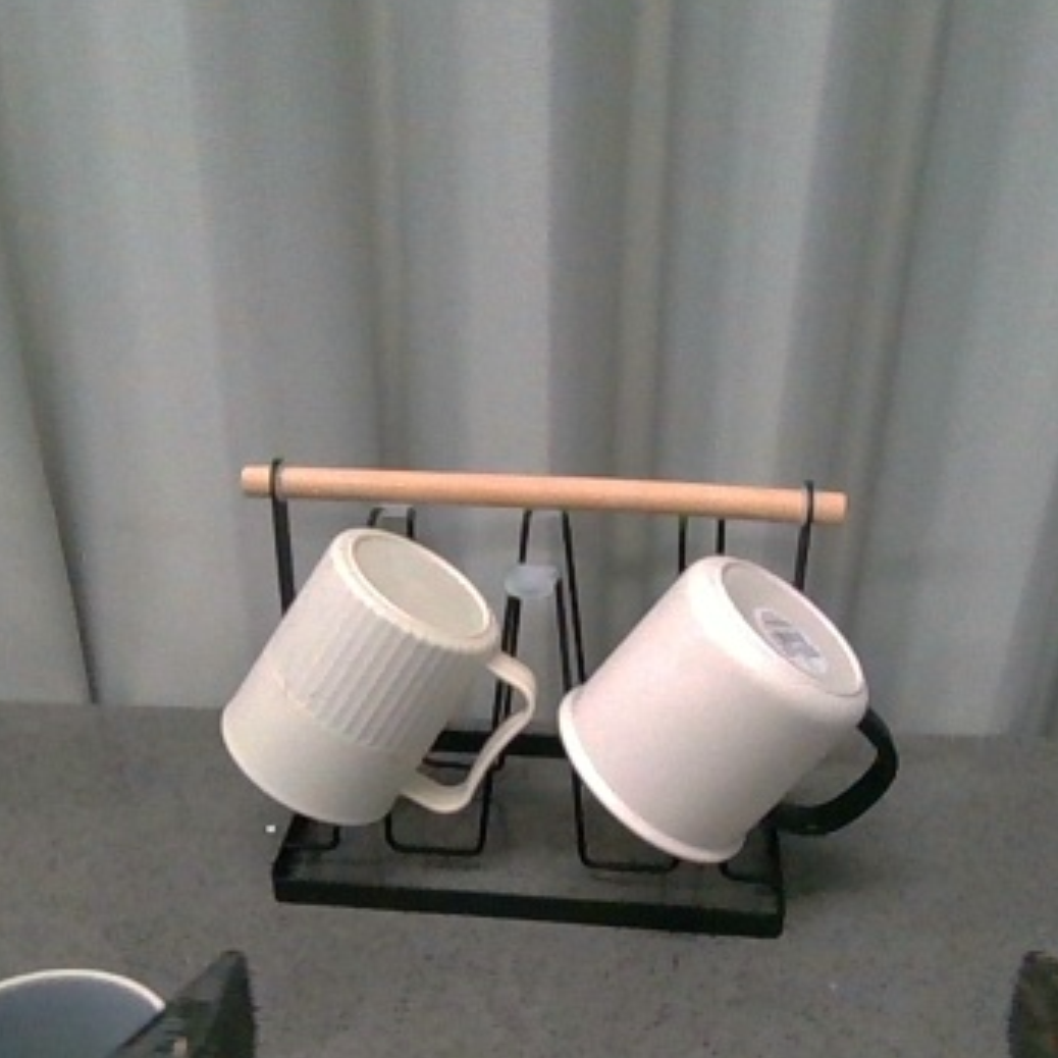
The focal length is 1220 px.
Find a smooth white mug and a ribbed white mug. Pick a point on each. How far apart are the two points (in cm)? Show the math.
Smooth white mug: at (707, 710), depth ≈ 44.0 cm
Ribbed white mug: at (362, 677), depth ≈ 45.7 cm
Difference across the image ≈ 12.7 cm
Depth difference = 45.7 − 44.0 = 1.7 cm
Total distance = √(difference across the image² + depth difference²) = √(12.7² + 1.7²) = 12.8 cm
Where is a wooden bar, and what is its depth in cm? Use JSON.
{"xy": [539, 490], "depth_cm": 50.5}
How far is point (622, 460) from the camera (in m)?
0.650
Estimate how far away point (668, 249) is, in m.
0.595
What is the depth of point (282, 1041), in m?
0.472
